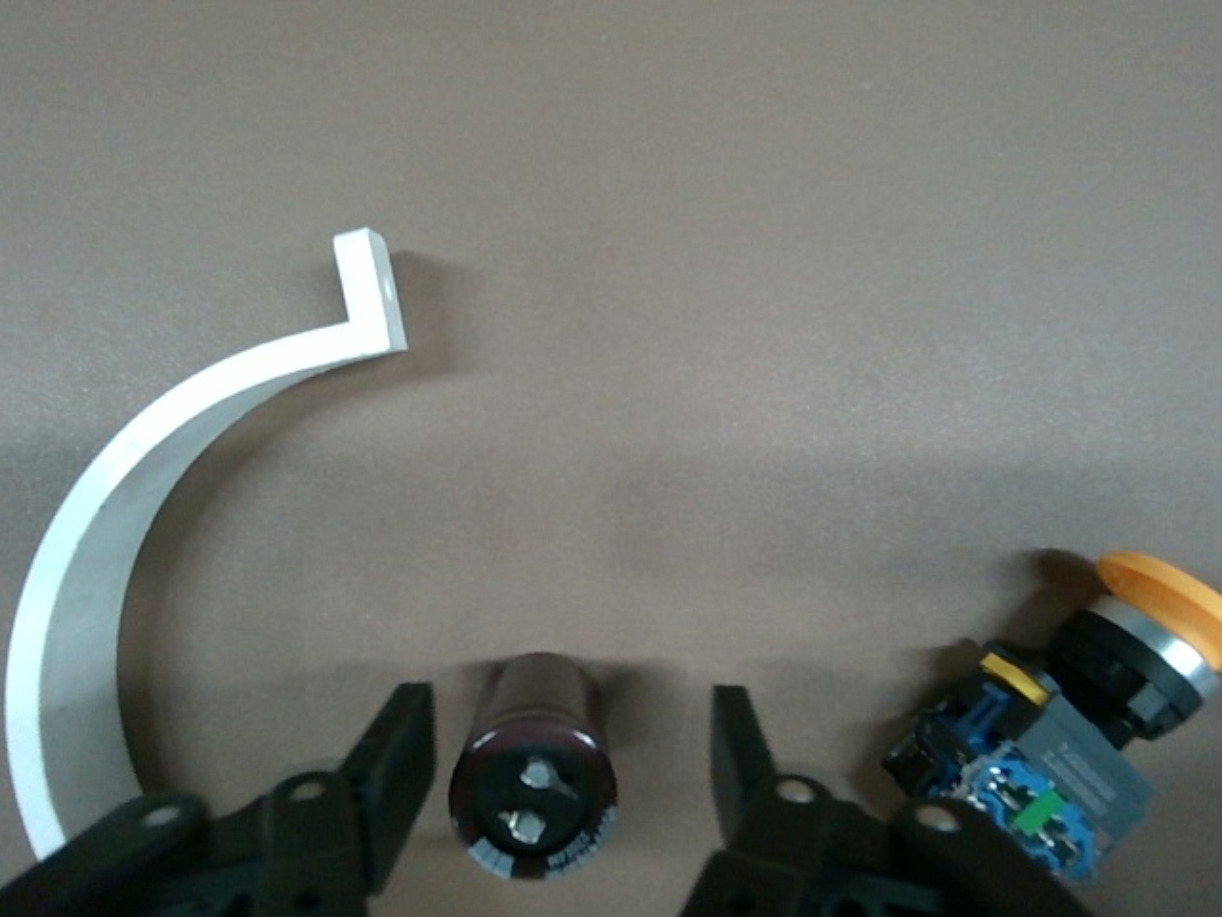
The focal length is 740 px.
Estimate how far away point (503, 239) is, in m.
0.173
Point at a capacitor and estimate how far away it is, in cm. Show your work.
Pixel: (531, 784)
Opposite edges: (457, 766), (610, 766)
Size in pixels = 610 − 457 = 153 px
Physical size ≈ 2.7 cm
Distance from the camera = focal length × physical size / size in pixels = 740 × 2.7 / 153 = 13.1 cm
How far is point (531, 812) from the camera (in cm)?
13.0
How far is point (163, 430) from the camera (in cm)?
14.5
